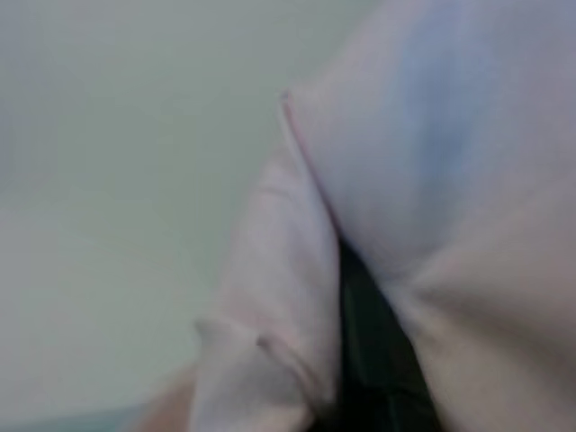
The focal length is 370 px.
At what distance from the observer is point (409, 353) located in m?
0.07

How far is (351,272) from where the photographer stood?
74mm

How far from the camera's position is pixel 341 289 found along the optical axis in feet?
0.24

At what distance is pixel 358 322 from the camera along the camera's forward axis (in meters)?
0.07
